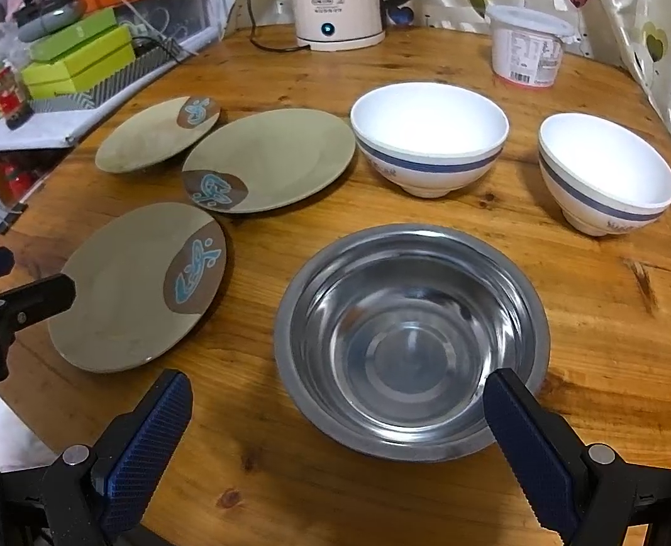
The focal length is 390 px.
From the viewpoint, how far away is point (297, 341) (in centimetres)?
17.9

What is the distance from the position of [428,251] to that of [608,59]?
2.205ft

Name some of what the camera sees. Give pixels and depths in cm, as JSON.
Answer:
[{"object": "steel bowl", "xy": [411, 341], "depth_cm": 20.9}]

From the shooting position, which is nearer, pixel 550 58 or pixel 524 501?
pixel 524 501

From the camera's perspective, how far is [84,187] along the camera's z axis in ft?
1.172

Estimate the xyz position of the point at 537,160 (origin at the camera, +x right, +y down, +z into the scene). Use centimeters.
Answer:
(18.3, -10.1, 30.6)

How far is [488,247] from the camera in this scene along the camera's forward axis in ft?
0.654

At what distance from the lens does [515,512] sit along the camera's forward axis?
0.144m

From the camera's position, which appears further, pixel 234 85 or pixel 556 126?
pixel 234 85

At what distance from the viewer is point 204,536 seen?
0.497 ft

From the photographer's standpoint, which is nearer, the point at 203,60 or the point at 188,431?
the point at 188,431

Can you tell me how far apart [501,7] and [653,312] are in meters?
0.420

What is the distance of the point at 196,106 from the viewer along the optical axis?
1.310 feet

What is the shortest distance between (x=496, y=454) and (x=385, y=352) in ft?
0.267

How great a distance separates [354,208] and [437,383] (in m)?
0.145

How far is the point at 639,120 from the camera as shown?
356mm

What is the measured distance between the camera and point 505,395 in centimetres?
9.7

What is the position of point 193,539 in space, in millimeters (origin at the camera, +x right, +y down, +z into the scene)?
(-71, 133, 150)
